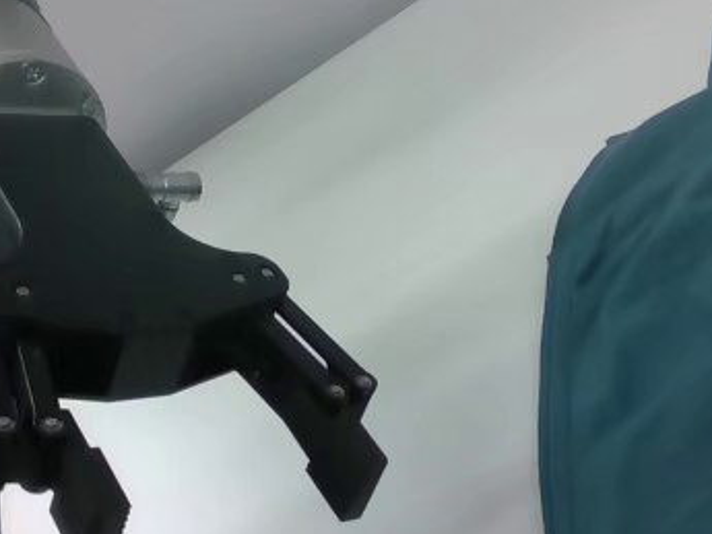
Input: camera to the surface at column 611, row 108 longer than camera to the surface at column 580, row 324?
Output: yep
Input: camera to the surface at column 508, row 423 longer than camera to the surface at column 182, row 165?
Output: nope
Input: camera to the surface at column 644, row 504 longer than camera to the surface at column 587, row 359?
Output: nope
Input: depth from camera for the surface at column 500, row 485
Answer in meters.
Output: 0.405m
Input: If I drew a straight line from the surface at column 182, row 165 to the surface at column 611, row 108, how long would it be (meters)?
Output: 0.309m
